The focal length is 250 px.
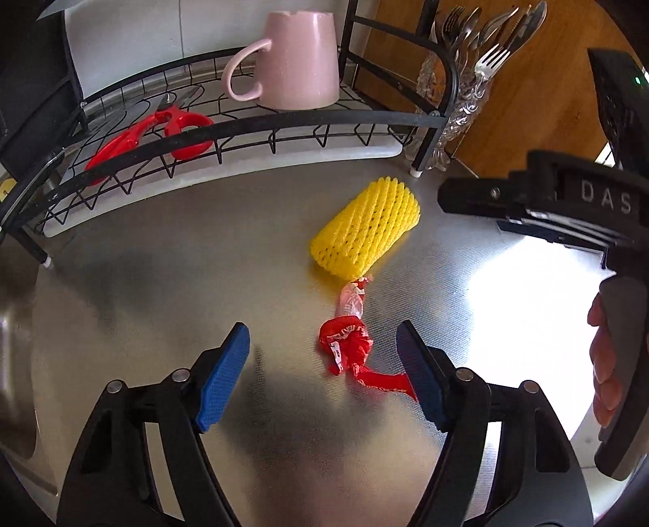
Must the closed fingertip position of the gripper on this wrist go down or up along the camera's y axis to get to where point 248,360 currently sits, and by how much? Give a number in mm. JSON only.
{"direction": "down", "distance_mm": 24}

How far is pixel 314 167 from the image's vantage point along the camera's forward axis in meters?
0.221

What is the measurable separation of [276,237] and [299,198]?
1.67 inches

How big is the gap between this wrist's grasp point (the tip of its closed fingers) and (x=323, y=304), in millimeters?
29

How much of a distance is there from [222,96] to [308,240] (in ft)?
0.668

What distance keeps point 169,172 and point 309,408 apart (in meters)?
0.173

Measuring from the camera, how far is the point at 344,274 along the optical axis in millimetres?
153

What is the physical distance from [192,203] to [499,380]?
286mm

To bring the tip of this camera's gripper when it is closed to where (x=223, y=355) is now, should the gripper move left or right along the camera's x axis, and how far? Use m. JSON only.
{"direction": "left", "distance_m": 0.040}

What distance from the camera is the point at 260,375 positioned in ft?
0.431

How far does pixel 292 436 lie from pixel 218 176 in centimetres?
17.9

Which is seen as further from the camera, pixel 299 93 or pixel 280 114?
pixel 299 93

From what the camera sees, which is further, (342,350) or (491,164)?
(491,164)

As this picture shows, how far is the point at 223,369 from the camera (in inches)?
3.30

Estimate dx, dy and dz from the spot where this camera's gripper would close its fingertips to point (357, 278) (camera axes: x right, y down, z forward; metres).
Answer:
(0.021, -0.024, 0.023)

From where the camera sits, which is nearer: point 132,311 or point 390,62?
point 132,311

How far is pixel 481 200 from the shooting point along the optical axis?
0.314ft

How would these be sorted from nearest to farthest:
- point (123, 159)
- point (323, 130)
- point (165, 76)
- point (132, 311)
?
point (123, 159) < point (132, 311) < point (323, 130) < point (165, 76)

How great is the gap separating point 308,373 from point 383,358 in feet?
0.157

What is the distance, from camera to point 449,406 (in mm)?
62

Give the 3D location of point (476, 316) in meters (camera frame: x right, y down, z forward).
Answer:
(0.120, 0.044, 0.168)

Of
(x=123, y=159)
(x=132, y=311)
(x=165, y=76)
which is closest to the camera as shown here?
(x=123, y=159)

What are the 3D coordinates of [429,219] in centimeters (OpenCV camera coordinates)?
(9.5, -3.7, 21.0)

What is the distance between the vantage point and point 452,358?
14.9 centimetres

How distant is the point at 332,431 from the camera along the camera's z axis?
12.0cm

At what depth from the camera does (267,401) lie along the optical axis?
12.4 centimetres

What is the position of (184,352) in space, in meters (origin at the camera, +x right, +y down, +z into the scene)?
(-0.087, 0.056, 0.130)
